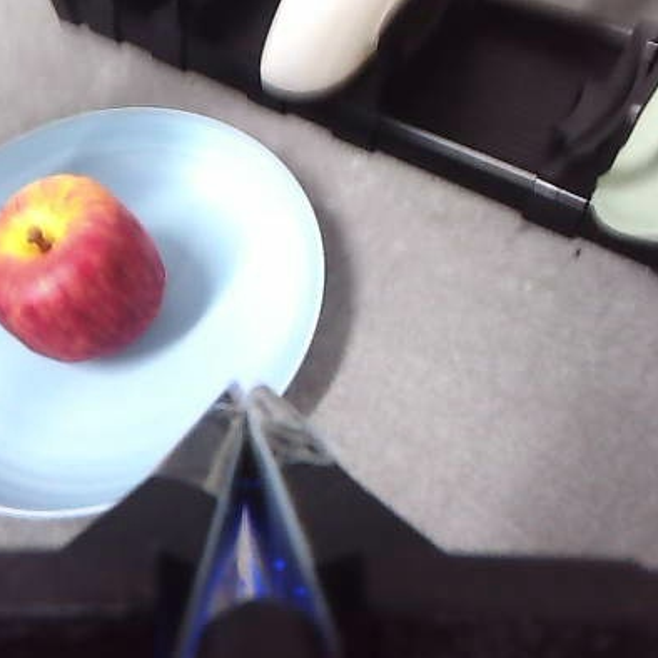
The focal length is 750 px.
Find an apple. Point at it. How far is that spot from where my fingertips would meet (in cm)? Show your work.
Where the fingertips would meet: pixel (246, 407), depth ≈ 13.4 cm
Apple: pixel (69, 273), depth ≈ 27.7 cm
Forward = object depth - fingertip depth = 27.7 - 13.4 = 14.3 cm
Right of the fingertips ≈ -6.5 cm
Down from the fingertips ≈ -2.2 cm
Distance = sqrt(forward^2 + right^2 + down^2) = sqrt(14.3^2 + (-6.5)^2 + (-2.2)^2) = 15.9 cm
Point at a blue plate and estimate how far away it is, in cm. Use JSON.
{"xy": [20, 431], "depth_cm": 31.2}
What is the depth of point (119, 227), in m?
0.291
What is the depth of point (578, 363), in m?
0.299
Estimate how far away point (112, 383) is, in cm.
32.0
